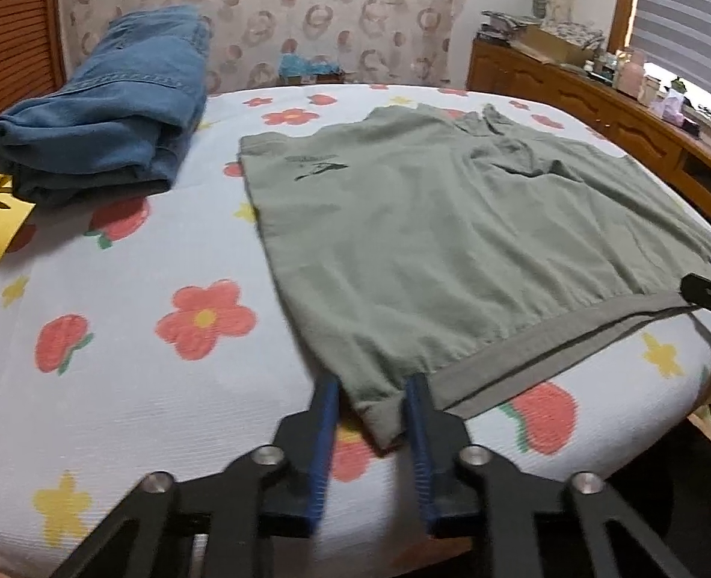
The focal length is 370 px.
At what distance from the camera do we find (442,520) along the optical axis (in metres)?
0.062

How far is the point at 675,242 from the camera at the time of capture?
21.6 cm

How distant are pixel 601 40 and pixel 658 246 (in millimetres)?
1927

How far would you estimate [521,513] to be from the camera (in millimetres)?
56

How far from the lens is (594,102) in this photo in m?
1.179

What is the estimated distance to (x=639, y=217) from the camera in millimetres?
234

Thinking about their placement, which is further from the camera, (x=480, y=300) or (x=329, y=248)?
(x=329, y=248)

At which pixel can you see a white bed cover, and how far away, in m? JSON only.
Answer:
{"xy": [110, 374], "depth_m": 0.122}

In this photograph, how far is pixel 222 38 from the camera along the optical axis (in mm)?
1499

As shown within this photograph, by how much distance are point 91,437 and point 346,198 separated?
0.176 metres

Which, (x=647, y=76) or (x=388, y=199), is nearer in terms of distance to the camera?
(x=388, y=199)

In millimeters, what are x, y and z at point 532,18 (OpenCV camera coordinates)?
(986, -1557, 1544)

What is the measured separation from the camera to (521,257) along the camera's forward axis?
0.176 metres

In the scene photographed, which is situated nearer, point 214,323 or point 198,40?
point 214,323

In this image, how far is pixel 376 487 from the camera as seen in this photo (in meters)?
0.101

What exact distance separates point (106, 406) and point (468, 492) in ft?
0.409

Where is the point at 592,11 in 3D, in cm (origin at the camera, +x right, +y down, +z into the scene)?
(124.3, -150.2, 127.0)

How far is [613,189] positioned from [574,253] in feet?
0.431
